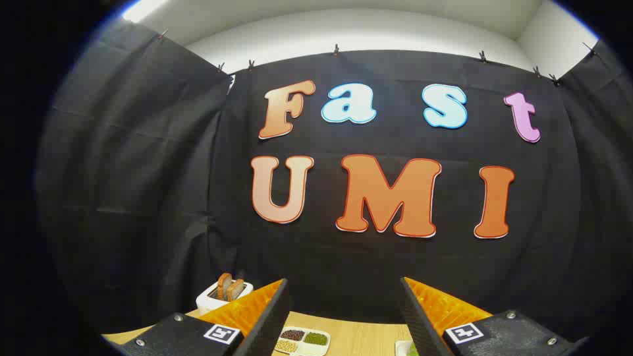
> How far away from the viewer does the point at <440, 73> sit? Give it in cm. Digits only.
69.4
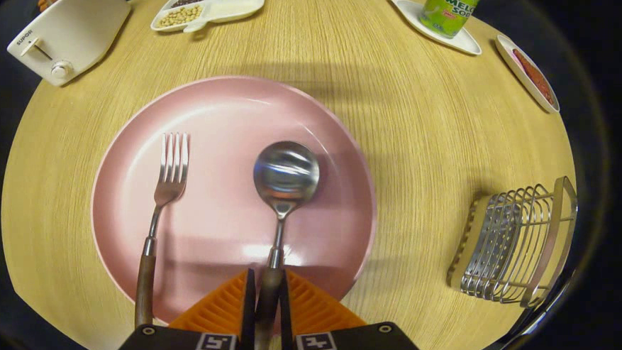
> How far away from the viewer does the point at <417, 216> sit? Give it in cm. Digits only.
17.4
